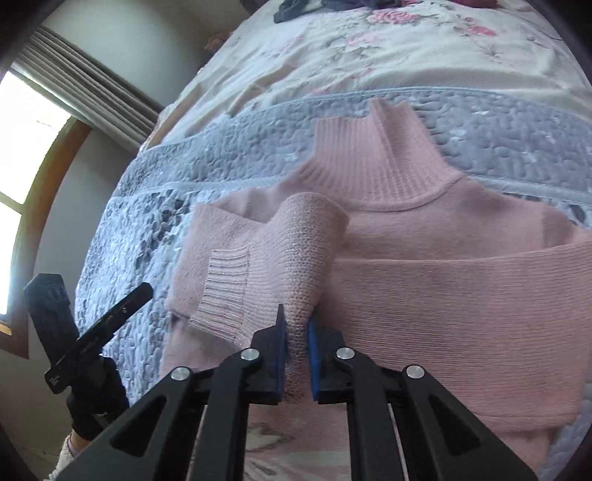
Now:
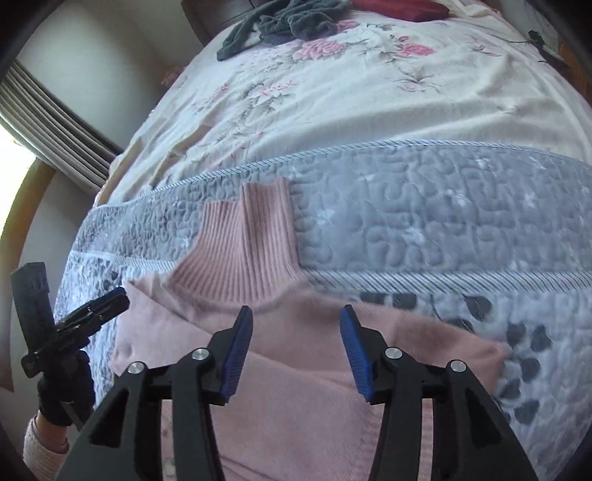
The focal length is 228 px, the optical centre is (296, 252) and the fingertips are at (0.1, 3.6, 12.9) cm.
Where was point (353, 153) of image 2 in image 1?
[464, 94]
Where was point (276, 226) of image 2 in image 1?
[415, 137]
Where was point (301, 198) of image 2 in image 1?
[426, 120]
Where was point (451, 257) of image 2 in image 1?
[555, 176]
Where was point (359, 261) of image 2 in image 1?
[496, 169]
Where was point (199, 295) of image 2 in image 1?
[335, 194]
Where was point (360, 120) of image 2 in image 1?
[463, 72]
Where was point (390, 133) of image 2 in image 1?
[487, 87]
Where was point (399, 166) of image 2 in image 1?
[503, 109]
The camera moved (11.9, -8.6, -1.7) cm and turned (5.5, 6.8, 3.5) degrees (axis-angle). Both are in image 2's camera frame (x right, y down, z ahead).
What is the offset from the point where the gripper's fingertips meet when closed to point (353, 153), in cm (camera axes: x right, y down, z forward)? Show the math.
Same point in image 1: (464, 94)
Lens distortion: too large to triangulate
Estimated depth ≈ 24.1 cm
Right of the camera ≈ 6.7 cm
Down from the camera ≈ -11.5 cm
From the fingertips = (right, down, depth) - fingertips = (6.7, -11.5, 24.1) - (0.1, 3.6, 12.9) = (6.6, -15.1, 11.2) cm
Is that point where the fingertips would close? no
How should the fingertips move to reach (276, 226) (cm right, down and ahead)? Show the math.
Same point in image 1: (415, 137)
Lens distortion: too large to triangulate
Estimated depth ≈ 23.9 cm
Right of the camera = (x - centre x) * depth / focal length = (276 - 296) * 23.9 / 228 = -2.1 cm
Down from the camera = (y - centre y) * depth / focal length = (226 - 252) * 23.9 / 228 = -2.7 cm
From the fingertips = (right, down, depth) - fingertips = (-2.1, -2.7, 23.9) - (0.1, 3.6, 12.9) = (-2.2, -6.3, 11.0) cm
Is that point where the fingertips would close? no
